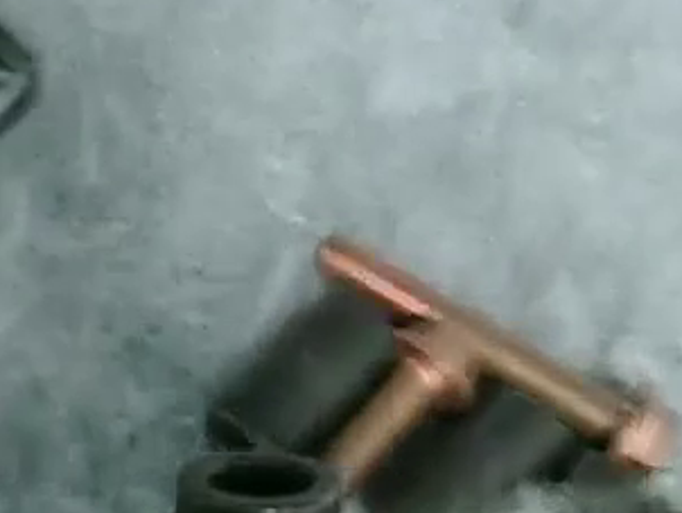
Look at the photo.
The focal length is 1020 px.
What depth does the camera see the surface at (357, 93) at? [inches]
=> I'd estimate 9.1 inches.
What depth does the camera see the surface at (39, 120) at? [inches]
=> I'd estimate 8.2 inches.
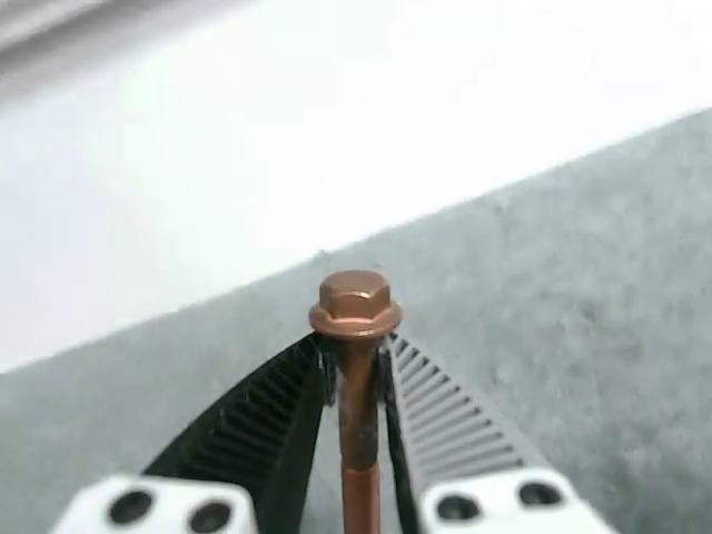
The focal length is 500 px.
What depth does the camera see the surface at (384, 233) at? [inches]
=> I'd estimate 20.0 inches.
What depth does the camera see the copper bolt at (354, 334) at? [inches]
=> I'd estimate 4.3 inches.
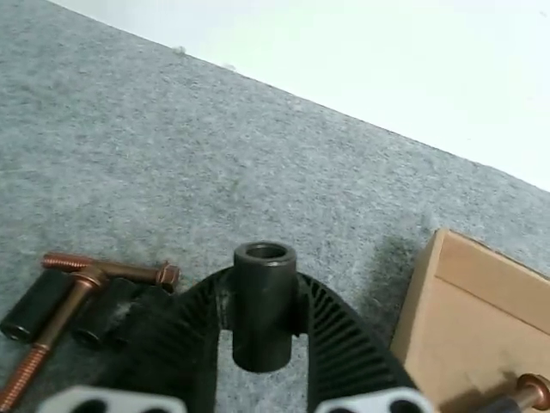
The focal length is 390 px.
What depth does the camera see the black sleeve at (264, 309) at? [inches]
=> I'd estimate 4.3 inches.
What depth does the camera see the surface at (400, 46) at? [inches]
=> I'd estimate 16.1 inches.
